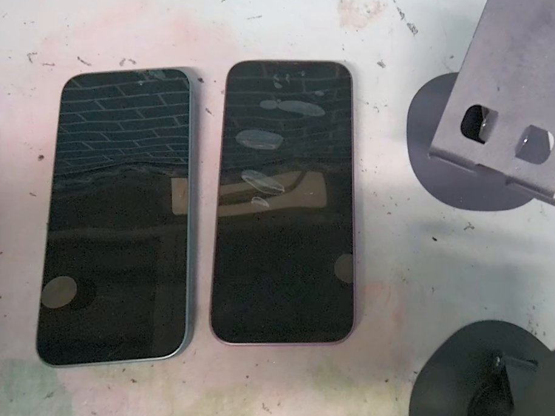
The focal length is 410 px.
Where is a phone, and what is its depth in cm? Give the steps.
Location: (283, 254)
Edge pixels: (282, 61), (282, 343)
Size in pixels = 343 - 61 = 282 px
Physical size: about 14.6 cm
Depth = focal length * physical size / size in pixels = 410 * 14.6 / 282 = 21.2 cm
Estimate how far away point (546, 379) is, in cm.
12.2
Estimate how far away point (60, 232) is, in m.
0.207
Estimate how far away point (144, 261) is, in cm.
20.5
